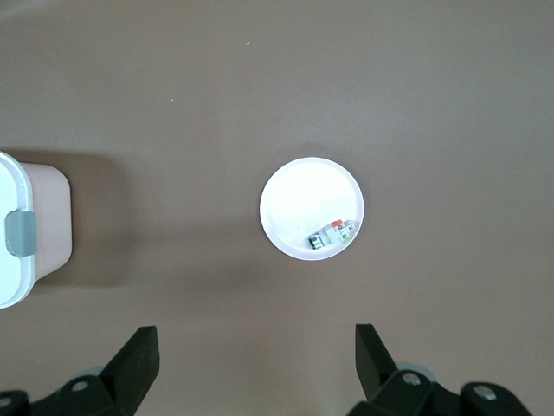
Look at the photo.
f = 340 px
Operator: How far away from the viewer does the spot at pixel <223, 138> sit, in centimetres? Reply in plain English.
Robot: From the viewpoint of this photo, the spot at pixel <223, 138> is 60.7 centimetres away.
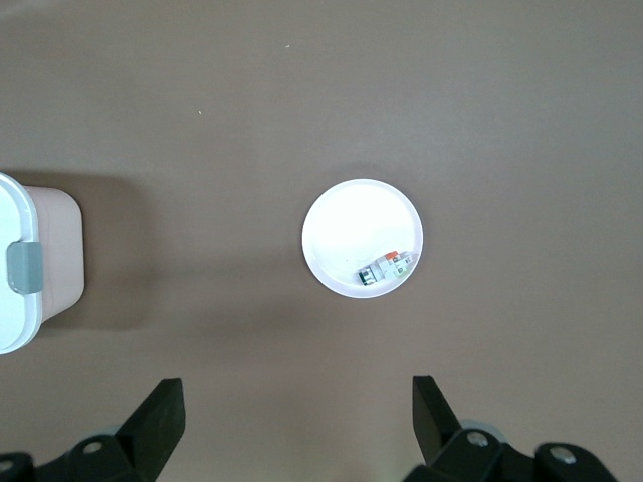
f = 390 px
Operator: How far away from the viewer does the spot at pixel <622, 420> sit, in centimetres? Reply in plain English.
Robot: From the viewpoint of this photo, the spot at pixel <622, 420> is 63.5 centimetres away.
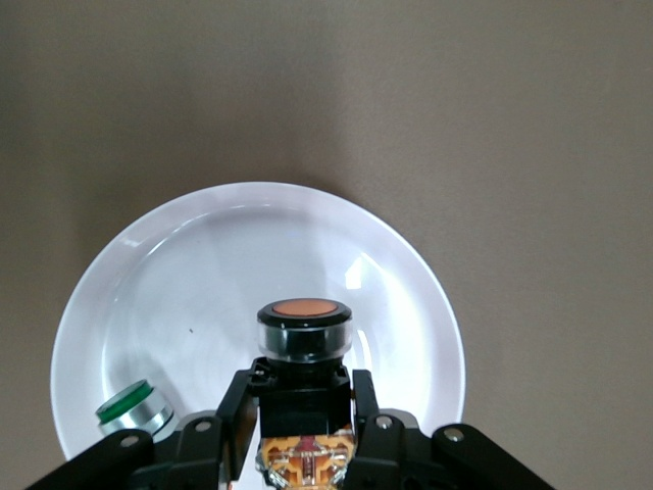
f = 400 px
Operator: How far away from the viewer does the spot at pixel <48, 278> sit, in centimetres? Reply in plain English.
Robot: From the viewpoint of this photo, the spot at pixel <48, 278> is 18.6 centimetres away.
